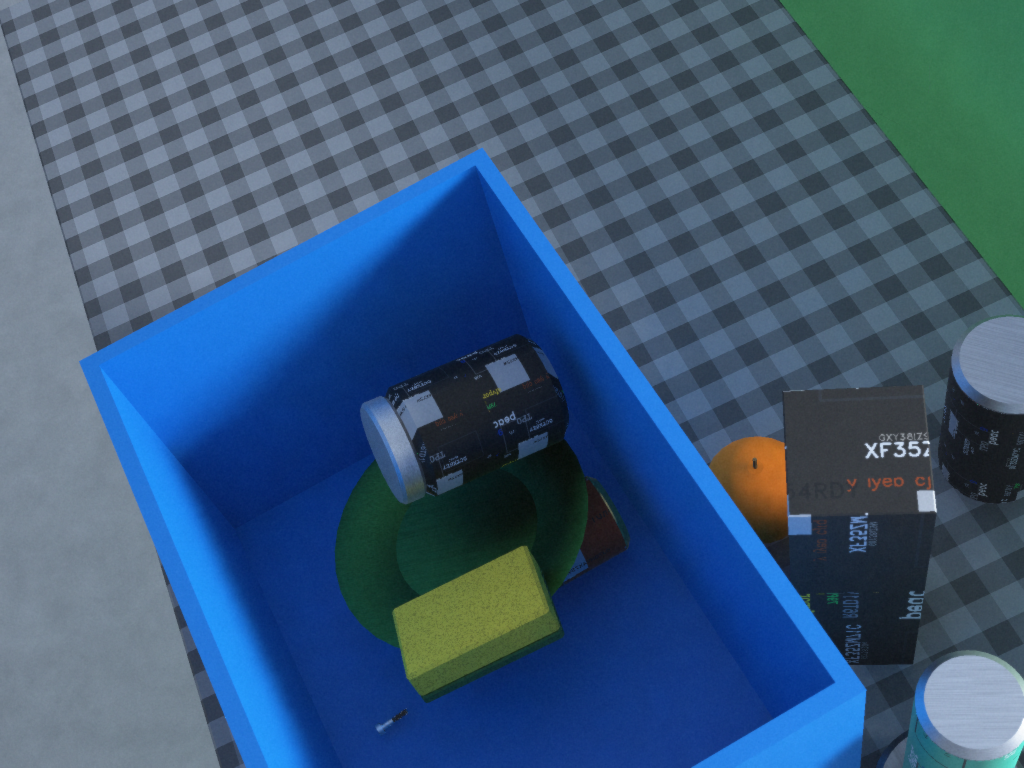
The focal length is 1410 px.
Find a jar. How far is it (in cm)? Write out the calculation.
Position in the image: (466, 418)
Endpoints: (375, 458), (557, 377)
Size in pixels = sqrt((557 - 375)**2 + (458 - 377)**2) = 199 px
Real size ~ 11.7 cm
Distance from the camera = focal length * real size / size in pixels = 1410 * 11.7 / 199 = 82.9 cm
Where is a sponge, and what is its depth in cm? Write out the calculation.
Position in the image: (476, 624)
Endpoints: (403, 659), (548, 588)
Size in pixels = sqrt((548 - 403)**2 + (659 - 588)**2) = 161 px
Real size ~ 9.0 cm
Distance from the camera = focal length * real size / size in pixels = 1410 * 9.0 / 161 = 78.8 cm
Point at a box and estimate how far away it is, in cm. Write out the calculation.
Position in the image: (861, 515)
Endpoints: (788, 530), (934, 523)
Size in pixels = sqrt((934 - 788)**2 + (530 - 523)**2) = 146 px
Real size ~ 6.9 cm
Distance from the camera = focal length * real size / size in pixels = 1410 * 6.9 / 146 = 66.6 cm
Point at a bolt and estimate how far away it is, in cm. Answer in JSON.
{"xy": [389, 722], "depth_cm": 87.5}
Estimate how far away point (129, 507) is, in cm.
213.5
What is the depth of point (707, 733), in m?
0.840
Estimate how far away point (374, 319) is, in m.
0.876
